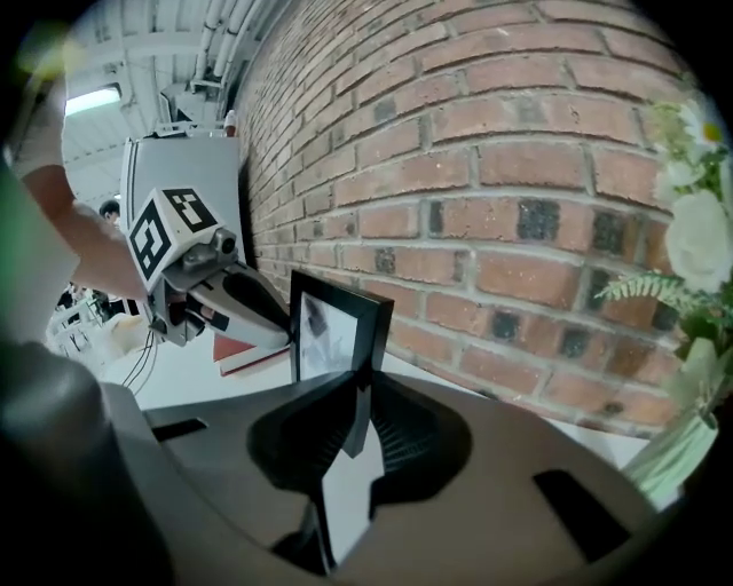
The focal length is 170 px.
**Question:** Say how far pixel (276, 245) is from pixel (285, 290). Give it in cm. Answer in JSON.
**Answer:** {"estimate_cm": 16.7}

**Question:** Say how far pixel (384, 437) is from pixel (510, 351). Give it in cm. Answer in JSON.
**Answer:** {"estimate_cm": 17.9}

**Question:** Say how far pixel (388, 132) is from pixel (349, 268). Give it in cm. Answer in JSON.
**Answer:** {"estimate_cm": 23.6}

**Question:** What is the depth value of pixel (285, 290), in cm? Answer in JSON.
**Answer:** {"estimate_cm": 60.6}

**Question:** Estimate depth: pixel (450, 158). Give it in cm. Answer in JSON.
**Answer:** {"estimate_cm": 16.1}

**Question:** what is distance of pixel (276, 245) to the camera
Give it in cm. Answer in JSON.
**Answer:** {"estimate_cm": 57.5}

